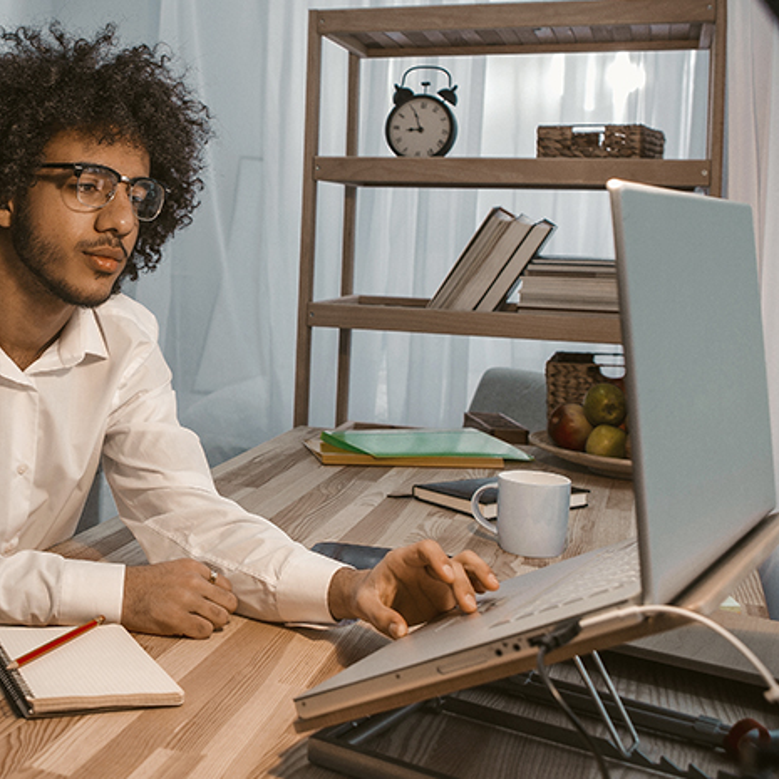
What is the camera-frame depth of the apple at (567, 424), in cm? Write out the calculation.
Edge pixels: (570, 403), (570, 450)
Physical span parallel to the image plane ≈ 8.8 cm
Span in pixels = 450 − 403 = 47 px
Focal length ≈ 1120 px
Depth = focal length × physical span ÷ span in pixels = 1120 × 8.8 ÷ 47 = 209.7 cm
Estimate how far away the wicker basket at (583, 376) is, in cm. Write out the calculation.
Edge pixels: (545, 383), (624, 383)
Physical span parallel to the image plane ≈ 15.5 cm
Span in pixels = 624 − 545 = 79 px
Depth = focal length × physical span ÷ span in pixels = 1120 × 15.5 ÷ 79 = 219.7 cm
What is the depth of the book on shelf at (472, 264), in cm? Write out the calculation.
Edge pixels: (505, 209), (437, 309)
Physical span parallel to the image plane ≈ 26.4 cm
Span in pixels = √((505 − 437)² + (309 − 209)²) = 121 px
Depth = focal length × physical span ÷ span in pixels = 1120 × 26.4 ÷ 121 = 244.4 cm
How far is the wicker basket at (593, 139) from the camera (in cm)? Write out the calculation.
Edge pixels: (536, 141), (665, 141)
Physical span parallel to the image plane ≈ 28.0 cm
Span in pixels = 665 − 536 = 129 px
Depth = focal length × physical span ÷ span in pixels = 1120 × 28.0 ÷ 129 = 243.1 cm
